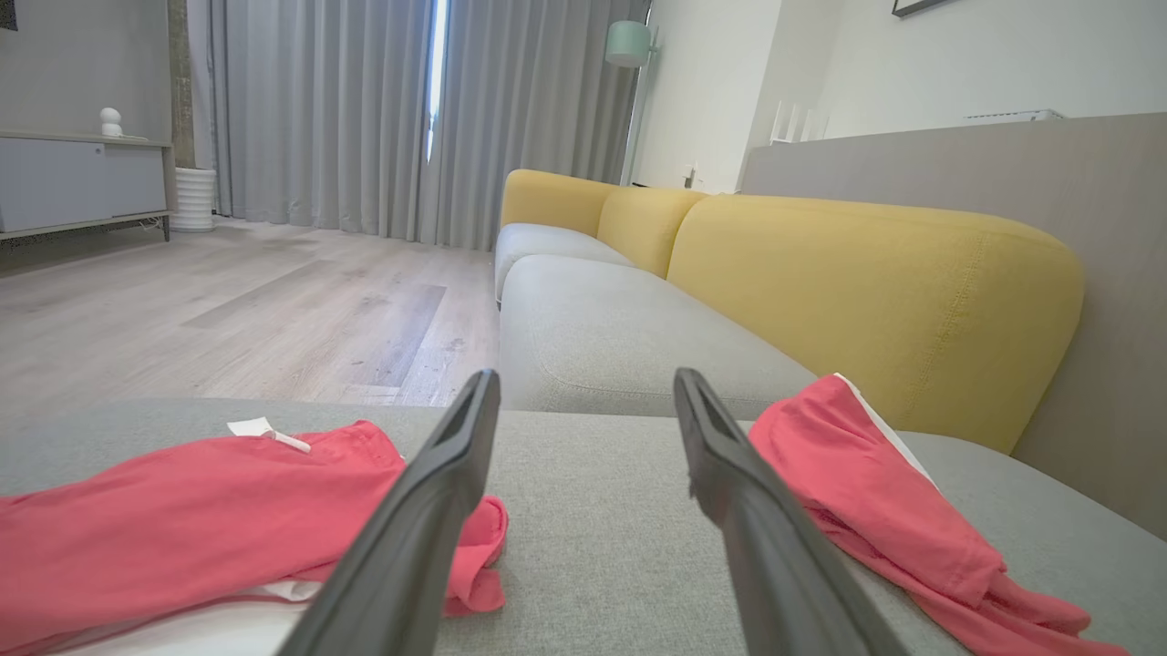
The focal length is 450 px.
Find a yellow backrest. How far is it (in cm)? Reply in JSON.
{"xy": [917, 299], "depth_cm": 70.7}
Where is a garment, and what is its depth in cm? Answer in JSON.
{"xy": [224, 516], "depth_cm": 19.5}
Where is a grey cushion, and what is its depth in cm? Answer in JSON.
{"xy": [617, 589], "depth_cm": 24.7}
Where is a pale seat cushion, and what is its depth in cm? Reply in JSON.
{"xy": [602, 329], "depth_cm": 79.8}
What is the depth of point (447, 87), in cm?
311.0
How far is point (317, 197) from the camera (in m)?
3.157
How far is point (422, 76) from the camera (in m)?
3.056
